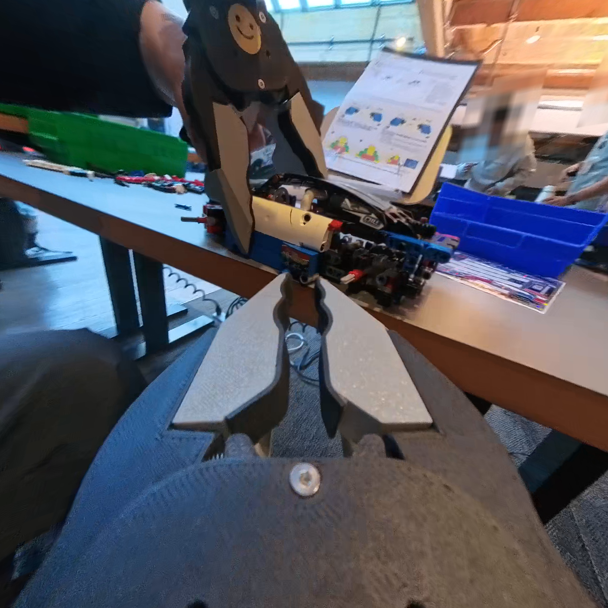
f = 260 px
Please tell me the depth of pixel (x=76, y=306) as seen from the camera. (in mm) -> 1242 millimetres
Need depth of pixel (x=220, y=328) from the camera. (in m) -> 0.095 metres
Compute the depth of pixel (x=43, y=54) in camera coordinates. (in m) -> 0.198 metres
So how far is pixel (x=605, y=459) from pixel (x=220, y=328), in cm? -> 69.4 centimetres
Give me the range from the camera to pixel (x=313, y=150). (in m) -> 0.236 metres
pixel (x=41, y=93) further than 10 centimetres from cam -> yep
